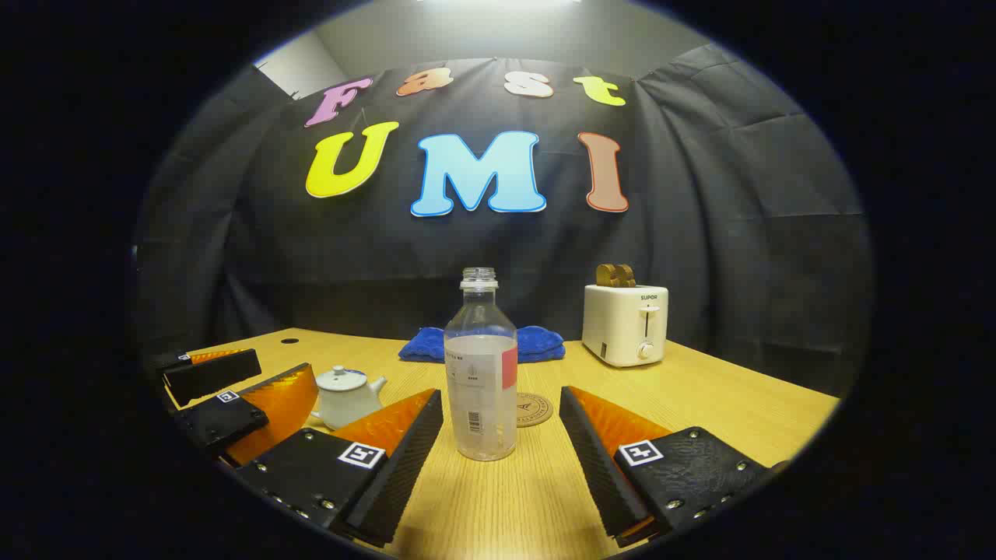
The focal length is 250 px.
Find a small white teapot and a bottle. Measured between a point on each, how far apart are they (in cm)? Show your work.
Small white teapot: at (347, 397), depth: about 18.3 cm
Bottle: at (478, 335), depth: about 18.3 cm
Difference across the image: about 15.3 cm
Depth difference = 18.3 - 18.3 = 0.0 cm
Straight-line distance = sqrt(difference across the image^2 + depth difference^2) = sqrt(15.3^2 + 0.0^2) = 15.3 cm
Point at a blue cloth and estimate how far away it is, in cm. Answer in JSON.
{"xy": [541, 343], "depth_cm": 51.7}
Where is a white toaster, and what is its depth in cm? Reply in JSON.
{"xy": [624, 331], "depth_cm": 40.6}
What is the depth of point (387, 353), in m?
0.531
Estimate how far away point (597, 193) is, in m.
0.655
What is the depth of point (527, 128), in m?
0.635
